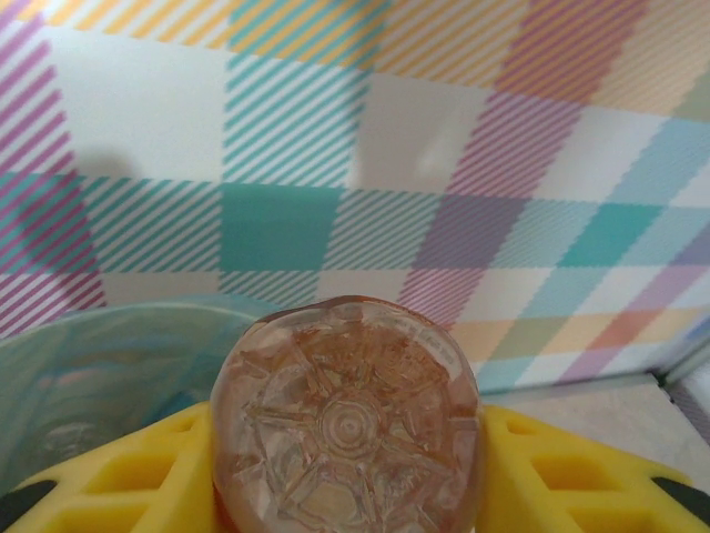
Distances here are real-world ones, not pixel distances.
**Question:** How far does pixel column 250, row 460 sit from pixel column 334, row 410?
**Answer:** 17mm

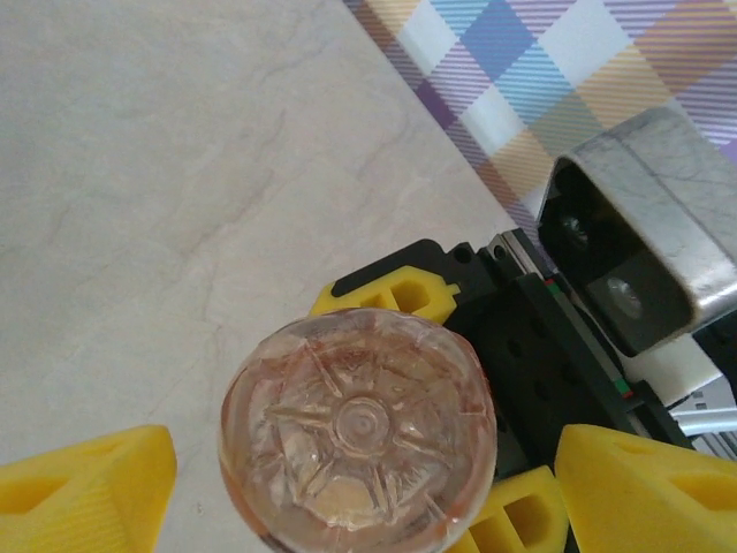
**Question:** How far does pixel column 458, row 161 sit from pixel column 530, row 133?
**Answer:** 122mm

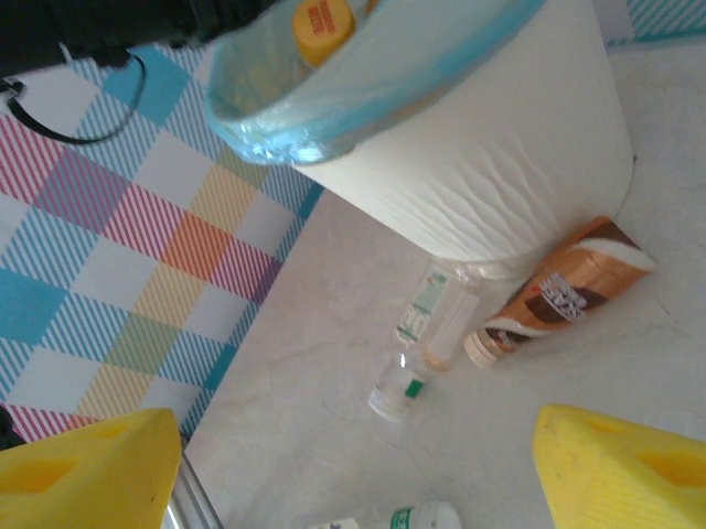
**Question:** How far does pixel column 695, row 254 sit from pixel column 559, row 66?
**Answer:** 199mm

